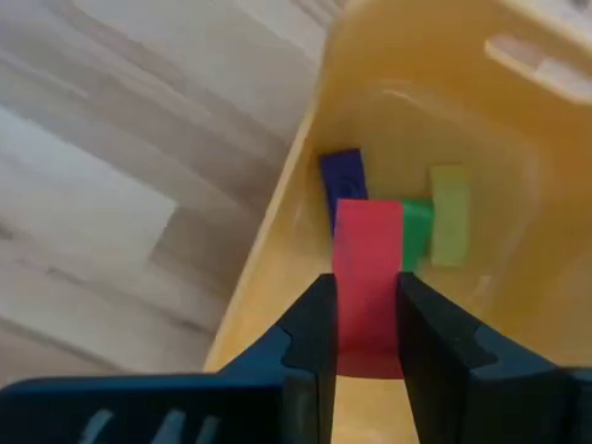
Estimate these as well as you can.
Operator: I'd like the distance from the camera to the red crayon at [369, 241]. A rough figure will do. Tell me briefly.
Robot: Estimated at 10 cm.
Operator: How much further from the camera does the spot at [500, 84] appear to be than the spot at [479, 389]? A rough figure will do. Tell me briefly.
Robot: Roughly 12 cm farther from the camera.
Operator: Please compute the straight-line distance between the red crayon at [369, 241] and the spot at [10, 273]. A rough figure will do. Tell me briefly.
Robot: roughly 18 cm
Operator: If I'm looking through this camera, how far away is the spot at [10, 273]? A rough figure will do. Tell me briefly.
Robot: 20 cm or so.
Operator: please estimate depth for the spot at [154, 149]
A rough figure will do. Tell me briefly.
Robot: Approximately 19 cm.
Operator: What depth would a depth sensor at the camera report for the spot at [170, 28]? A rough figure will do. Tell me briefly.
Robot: The depth is 18 cm.
